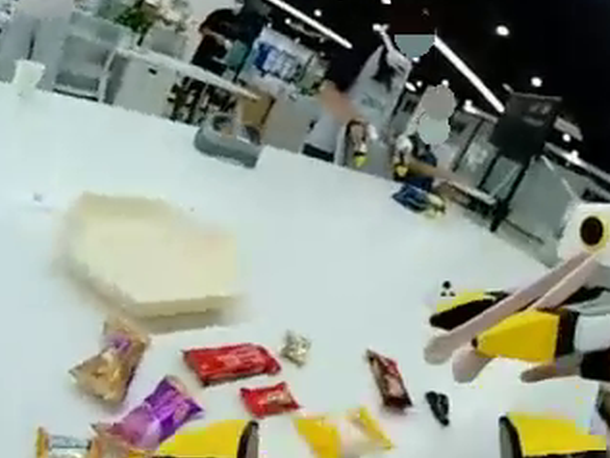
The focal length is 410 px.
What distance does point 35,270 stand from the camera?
0.317 meters

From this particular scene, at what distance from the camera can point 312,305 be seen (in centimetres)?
49.3

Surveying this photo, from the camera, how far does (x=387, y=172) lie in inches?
72.72

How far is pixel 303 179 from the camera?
3.602 feet

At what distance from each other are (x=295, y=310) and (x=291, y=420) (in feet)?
0.570

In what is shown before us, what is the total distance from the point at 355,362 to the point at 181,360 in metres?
0.186

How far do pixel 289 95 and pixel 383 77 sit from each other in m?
3.557

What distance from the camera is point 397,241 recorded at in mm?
929

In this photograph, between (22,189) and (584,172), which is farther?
(584,172)

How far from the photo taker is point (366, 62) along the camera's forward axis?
1.651 m

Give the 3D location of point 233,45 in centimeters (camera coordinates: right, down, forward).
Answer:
(-74.9, -178.2, 368.2)

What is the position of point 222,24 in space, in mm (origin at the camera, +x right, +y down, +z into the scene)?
(-874, -1984, 3592)

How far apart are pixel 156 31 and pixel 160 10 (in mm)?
460

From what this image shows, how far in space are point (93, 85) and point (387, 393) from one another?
281.9 centimetres

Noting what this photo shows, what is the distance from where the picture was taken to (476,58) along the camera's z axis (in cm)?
508.7

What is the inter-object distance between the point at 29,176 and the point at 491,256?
4.245ft

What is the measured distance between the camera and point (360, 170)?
5.596ft

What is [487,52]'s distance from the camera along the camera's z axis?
4834 mm

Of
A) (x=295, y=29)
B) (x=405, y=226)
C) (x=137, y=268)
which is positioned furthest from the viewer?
(x=295, y=29)

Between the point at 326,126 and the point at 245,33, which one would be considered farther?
the point at 245,33

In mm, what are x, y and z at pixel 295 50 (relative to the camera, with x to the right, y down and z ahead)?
(-207, -2583, 5562)

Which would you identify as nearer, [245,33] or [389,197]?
[389,197]

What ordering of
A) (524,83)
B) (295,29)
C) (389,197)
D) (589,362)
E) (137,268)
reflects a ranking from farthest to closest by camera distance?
(295,29) > (524,83) > (389,197) > (137,268) > (589,362)
